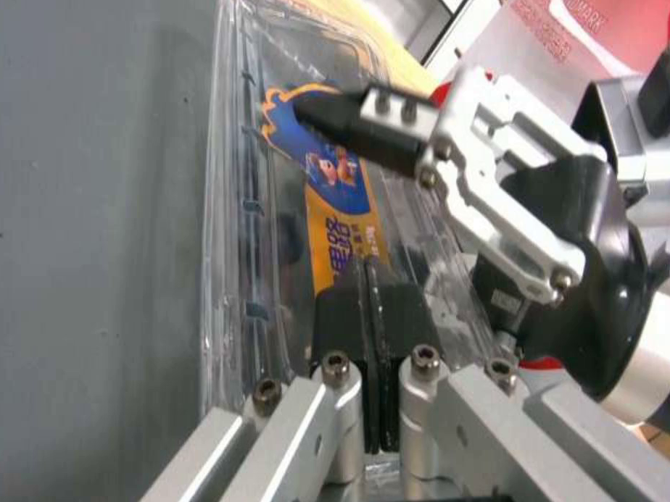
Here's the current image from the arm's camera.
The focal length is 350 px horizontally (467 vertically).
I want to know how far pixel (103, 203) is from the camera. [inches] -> ~5.0 inches
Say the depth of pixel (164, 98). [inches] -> ~6.8 inches
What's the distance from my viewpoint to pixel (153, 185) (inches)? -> ~5.7 inches
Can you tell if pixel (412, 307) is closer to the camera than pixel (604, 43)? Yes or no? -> yes
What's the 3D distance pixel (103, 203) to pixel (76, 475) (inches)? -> ~2.8 inches
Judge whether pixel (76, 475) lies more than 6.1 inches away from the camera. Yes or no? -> no
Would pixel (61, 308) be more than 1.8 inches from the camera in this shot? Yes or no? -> yes
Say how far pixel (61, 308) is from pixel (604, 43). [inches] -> ~13.3 inches
